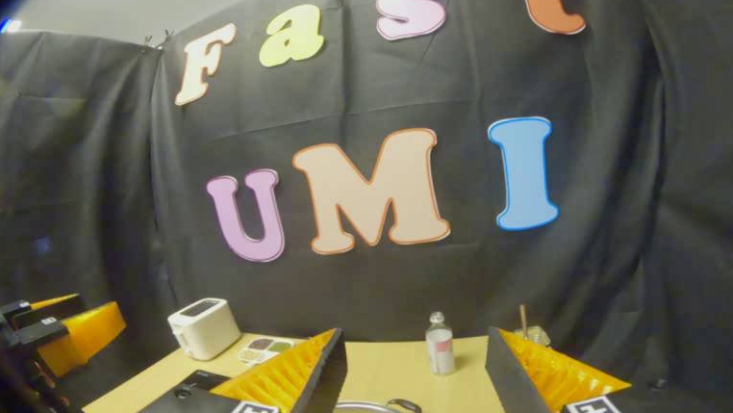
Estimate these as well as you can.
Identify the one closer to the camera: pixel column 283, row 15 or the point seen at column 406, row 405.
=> the point seen at column 406, row 405
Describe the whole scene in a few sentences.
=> A light wooden table holds a white boxy appliance, a small clear bottle and a few other items, with black and yellow-orange gripper fingers reaching in from the bottom edge. Another black and yellow-orange device is visible at the left. Behind the table hangs a dark cloth decorated with large colourful letters.
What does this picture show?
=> It shows a robot gripper's view of a tabletop with a few objects in front of a dark curtain with big colourful letters on it.
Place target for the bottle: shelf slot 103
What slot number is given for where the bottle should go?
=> Slot 103
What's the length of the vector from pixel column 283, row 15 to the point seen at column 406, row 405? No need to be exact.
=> 1208 mm
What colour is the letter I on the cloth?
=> Blue
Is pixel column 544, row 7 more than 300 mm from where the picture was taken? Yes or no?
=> yes
